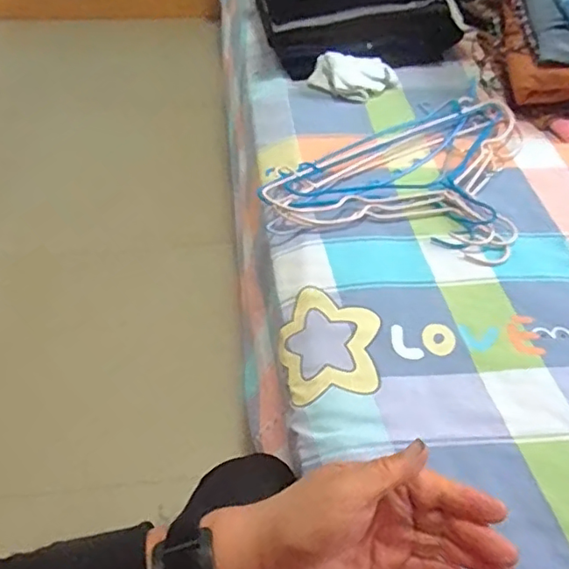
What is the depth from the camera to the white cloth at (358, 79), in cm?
101.0
